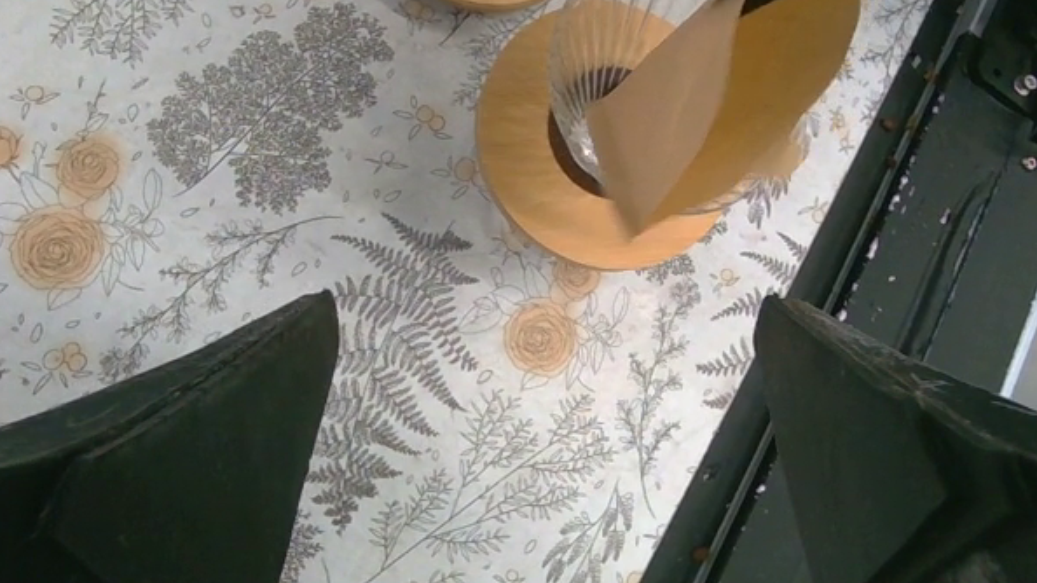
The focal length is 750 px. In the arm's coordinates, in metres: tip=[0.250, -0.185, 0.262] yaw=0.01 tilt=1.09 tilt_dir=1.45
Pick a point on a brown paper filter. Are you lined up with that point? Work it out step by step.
Brown paper filter: pixel (664, 135)
Where the gripper would land if it went straight down: (434, 354)
Gap right in the picture ≈ 0.049 m
Gap up in the picture ≈ 0.060 m
Picture right, in the arm's axes = (cos(yaw), sin(yaw)) = (cos(0.01), sin(0.01)) = (1.000, 0.010)
Picture up, in the arm's axes = (-sin(yaw), cos(yaw)) = (-0.010, 1.000)
Move = gap right × picture right + gap up × picture up = 0.049 × (1.000, 0.010) + 0.060 × (-0.010, 1.000) = (0.048, 0.060) m
New position = tip + move = (0.250, -0.185) + (0.048, 0.060) = (0.298, -0.125) m
Distance to move = √(0.048² + 0.060²) = 0.077 m
Lined up (within 0.02 m)? 0.077 ≥ 0.02, so no
